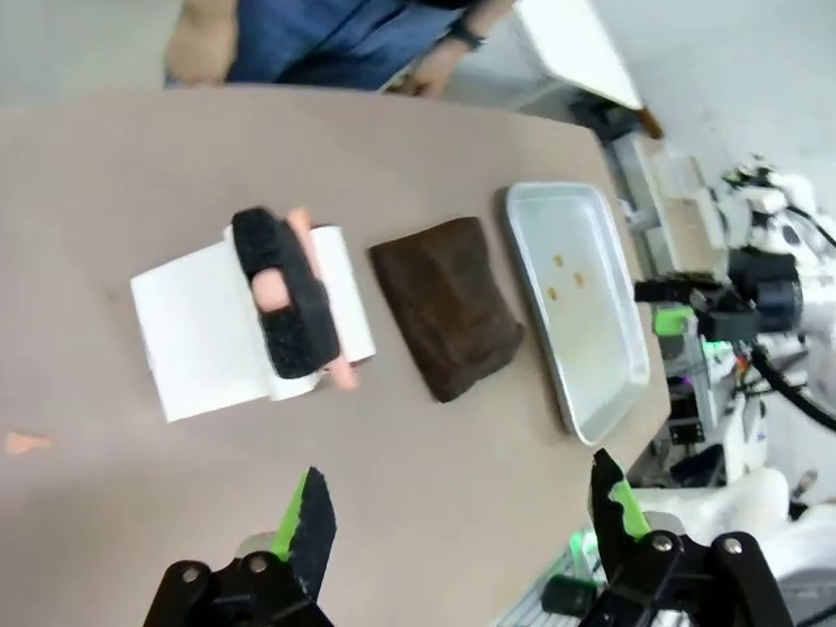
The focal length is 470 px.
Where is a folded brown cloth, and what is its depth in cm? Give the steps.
Position in the image: (450, 303)
Opposite edges: (420, 231), (481, 380)
Size in the image = sqrt((481 - 420)^2 + (380 - 231)^2) = 161 px
Physical size ≈ 16.5 cm
Distance from the camera = focal length * physical size / size in the image = 470 * 16.5 / 161 = 48.2 cm
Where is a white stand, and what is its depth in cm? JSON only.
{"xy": [196, 333], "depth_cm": 28.3}
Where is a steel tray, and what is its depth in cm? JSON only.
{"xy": [605, 342], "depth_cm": 71.8}
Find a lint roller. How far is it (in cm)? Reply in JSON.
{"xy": [319, 295], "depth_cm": 23.7}
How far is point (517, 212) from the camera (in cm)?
61.3
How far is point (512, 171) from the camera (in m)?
0.633
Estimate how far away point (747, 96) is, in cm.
263.2
